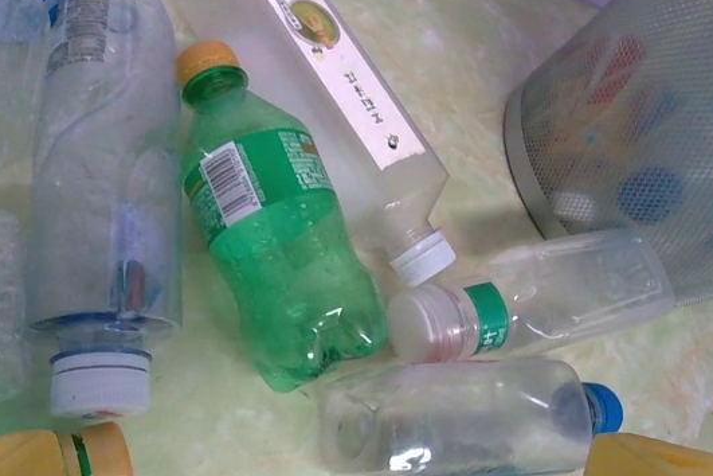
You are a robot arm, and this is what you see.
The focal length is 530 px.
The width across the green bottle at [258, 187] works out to 0.06 m.
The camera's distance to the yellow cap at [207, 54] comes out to 0.24 m.
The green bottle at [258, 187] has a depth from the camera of 0.21 m.
